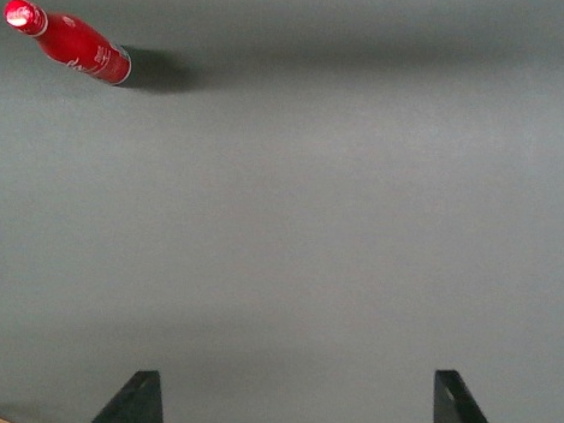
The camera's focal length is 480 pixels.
Find the depth of the surface at <423, 85>. Reply in plain English. Answer: The range from the camera to the surface at <423, 85> is 57.7 cm.
What's the z-distance of the surface at <479, 231> from the camera? Reply in plain English. Answer: The depth of the surface at <479, 231> is 59.2 cm.
What's the z-distance of the surface at <211, 142> from the camera? Reply in plain English. Answer: The surface at <211, 142> lies at roughly 59.9 cm from the camera.
How far from the surface at <532, 165> is the surface at <433, 119>? Reply in plain English. Answer: From the surface at <433, 119> to the surface at <532, 165> it is 13.8 cm.
Depth reading at the surface at <83, 100>? Reply in plain English. Answer: The surface at <83, 100> is at a depth of 59.9 cm.
Measure how far the surface at <423, 85> and the surface at <83, 100> are from each other. Reply in plain English. Answer: The 3D distance between the surface at <423, 85> and the surface at <83, 100> comes to 41.2 cm.
If I'm looking through this camera, how far away is the surface at <34, 133>? Reply in plain English. Answer: The distance from the camera to the surface at <34, 133> is 60.7 cm.
does the camera sit more than 100 cm from the surface at <433, 119>
Answer yes or no. Answer: no
